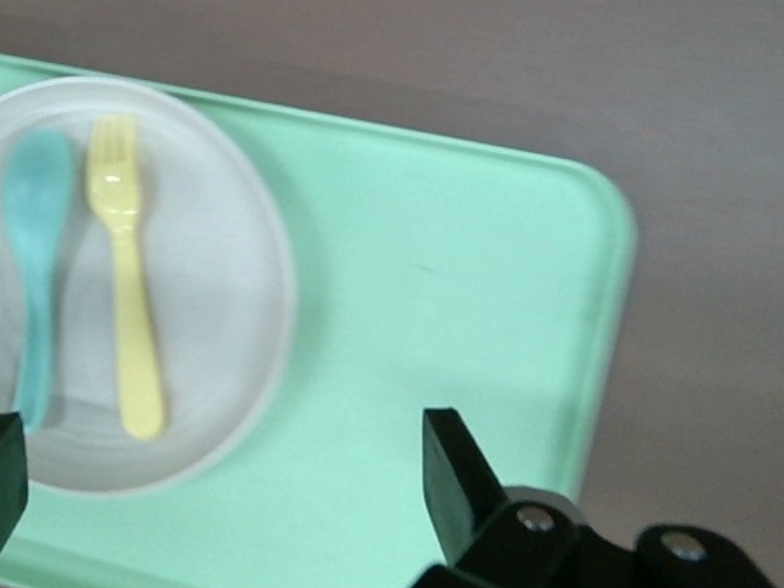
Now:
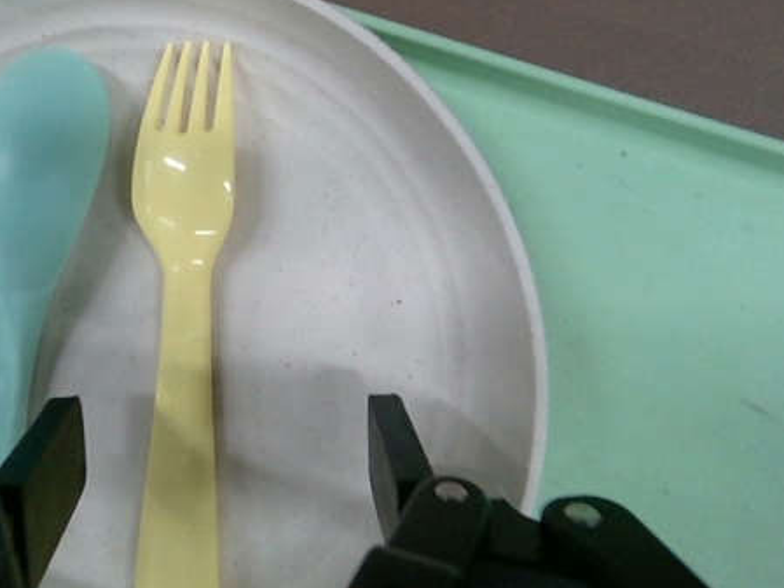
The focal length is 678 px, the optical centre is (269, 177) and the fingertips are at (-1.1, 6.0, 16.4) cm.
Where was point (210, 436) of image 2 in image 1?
[145, 318]
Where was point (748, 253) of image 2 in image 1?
[411, 188]
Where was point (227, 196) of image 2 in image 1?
[137, 192]
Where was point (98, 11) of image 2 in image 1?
[59, 105]
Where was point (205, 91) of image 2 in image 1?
[118, 140]
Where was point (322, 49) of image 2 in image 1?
[172, 113]
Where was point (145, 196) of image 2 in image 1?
[95, 197]
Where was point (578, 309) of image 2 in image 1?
[326, 228]
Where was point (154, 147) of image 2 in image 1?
[96, 171]
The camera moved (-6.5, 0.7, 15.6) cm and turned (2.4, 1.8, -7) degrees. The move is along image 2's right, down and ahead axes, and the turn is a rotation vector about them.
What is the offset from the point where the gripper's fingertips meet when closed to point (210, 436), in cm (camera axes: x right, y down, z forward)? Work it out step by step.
In image 1: (145, 318)
Lens distortion: small
With the camera's turn undone = (145, 318) rotated by (-2.4, -1.8, 7) degrees = (103, 331)
Parallax in x = 103 - 210 = -107 px
Pixels from centre = 103 - 269 = -166 px
Depth = (focal length × move right - pixels from centre × move ahead) / parallax = (678 × (-6.5) - (-166) × 15.6) / (-107) = (-4407 - (-2589.6)) / (-107) = -1817.4 / (-107) = 17.0 cm
Right of the camera = (x - centre x) × depth / focal length = (210 - 269) × 17.0 / 678 = -1.5 cm
Down from the camera = (y - centre y) × depth / focal length = (436 - 177) × 17.0 / 678 = 6.5 cm
From the fingertips = (right, down, depth) - fingertips = (-1.5, 6.5, 17.0) - (-1.1, 6.0, 16.4) = (-0.4, 0.5, 0.6) cm
If I closed now, would that point be between the fingertips? maybe
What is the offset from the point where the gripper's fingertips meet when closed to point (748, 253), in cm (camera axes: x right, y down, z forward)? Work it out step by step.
In image 1: (411, 188)
Lens distortion: small
With the camera's turn undone = (411, 188) rotated by (-2.4, -1.8, 7) degrees = (385, 232)
Parallax in x = 385 - 748 = -363 px
Pixels from centre = 385 - 269 = 116 px
Depth = (focal length × move right - pixels from centre × move ahead) / parallax = (678 × (-6.5) - 116 × 15.6) / (-363) = (-4407 - 1809.6) / (-363) = -6216.6 / (-363) = 17.1 cm
Right of the camera = (x - centre x) × depth / focal length = (748 - 269) × 17.1 / 678 = 12.1 cm
Down from the camera = (y - centre y) × depth / focal length = (253 - 177) × 17.1 / 678 = 1.9 cm
From the fingertips = (right, down, depth) - fingertips = (12.1, 1.9, 17.1) - (-1.1, 6.0, 16.4) = (13.2, -4.1, 0.7) cm
If I closed now, would that point be between the fingertips? no
